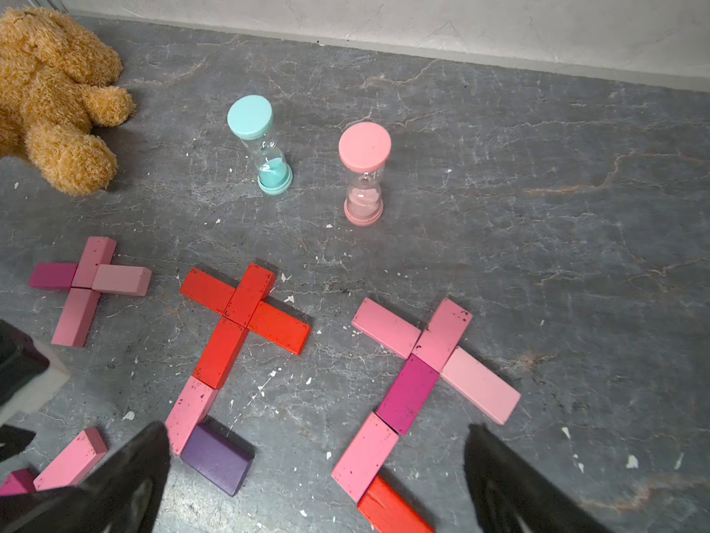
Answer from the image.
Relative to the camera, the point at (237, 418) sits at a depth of 28 cm.
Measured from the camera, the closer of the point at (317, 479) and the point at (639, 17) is the point at (317, 479).
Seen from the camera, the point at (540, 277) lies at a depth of 32 cm.
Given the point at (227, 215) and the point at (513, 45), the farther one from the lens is the point at (513, 45).
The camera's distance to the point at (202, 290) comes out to 31 cm.
